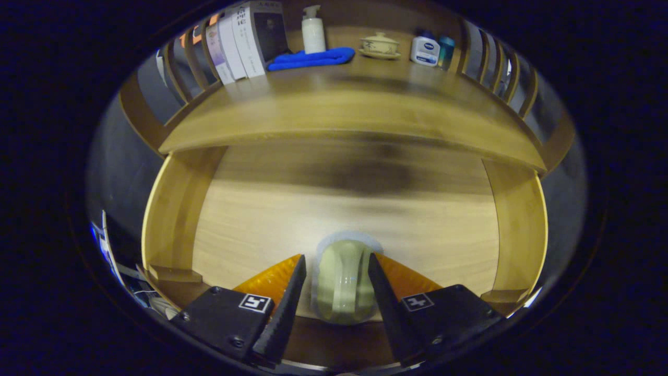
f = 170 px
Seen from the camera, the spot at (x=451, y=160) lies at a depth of 23.5 cm.
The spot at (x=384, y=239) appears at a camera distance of 18.5 cm.
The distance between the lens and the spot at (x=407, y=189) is 21.4 cm.
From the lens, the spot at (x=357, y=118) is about 11.2 cm away.
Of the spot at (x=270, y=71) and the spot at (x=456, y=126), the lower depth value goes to the spot at (x=456, y=126).
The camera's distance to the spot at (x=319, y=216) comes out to 20.4 cm.
